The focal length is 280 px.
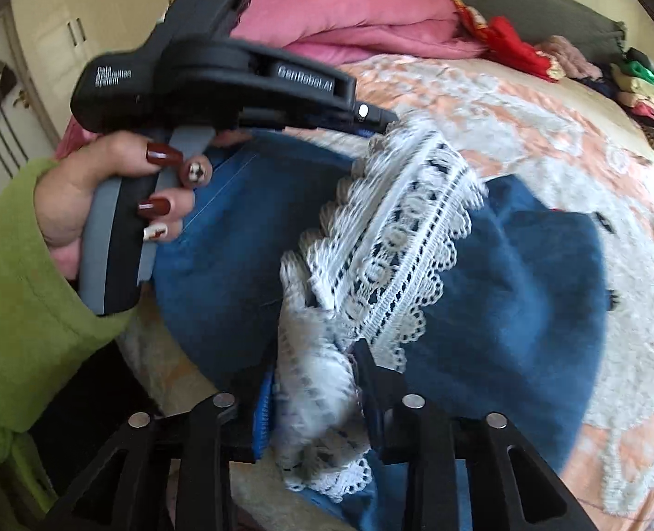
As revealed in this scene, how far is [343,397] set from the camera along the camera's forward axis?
84 millimetres

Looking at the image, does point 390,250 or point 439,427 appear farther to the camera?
point 390,250

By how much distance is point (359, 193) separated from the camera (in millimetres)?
135

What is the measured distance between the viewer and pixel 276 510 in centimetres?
11.4

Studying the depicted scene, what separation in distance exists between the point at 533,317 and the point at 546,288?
2.4 centimetres

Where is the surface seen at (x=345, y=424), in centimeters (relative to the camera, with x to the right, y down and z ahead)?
(0.6, 5.2, 8.2)

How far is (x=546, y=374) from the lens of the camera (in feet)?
0.35

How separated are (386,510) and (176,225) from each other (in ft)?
0.56

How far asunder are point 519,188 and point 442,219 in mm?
102

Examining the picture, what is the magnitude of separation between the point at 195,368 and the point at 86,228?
0.352 feet

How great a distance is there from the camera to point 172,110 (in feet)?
0.29

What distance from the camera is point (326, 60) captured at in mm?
539

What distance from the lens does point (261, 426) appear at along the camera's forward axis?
0.07 m

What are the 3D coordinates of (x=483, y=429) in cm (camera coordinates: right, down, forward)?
(4.5, 4.5, 6.1)

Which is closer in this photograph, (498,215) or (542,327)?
(542,327)

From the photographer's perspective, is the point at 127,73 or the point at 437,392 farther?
the point at 437,392

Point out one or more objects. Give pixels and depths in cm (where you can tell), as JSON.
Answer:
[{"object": "green sleeve", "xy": [1, 297]}, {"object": "denim pants", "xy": [503, 297], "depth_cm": 13.0}, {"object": "lace hem", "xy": [393, 250]}]

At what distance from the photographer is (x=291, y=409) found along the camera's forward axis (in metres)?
0.08
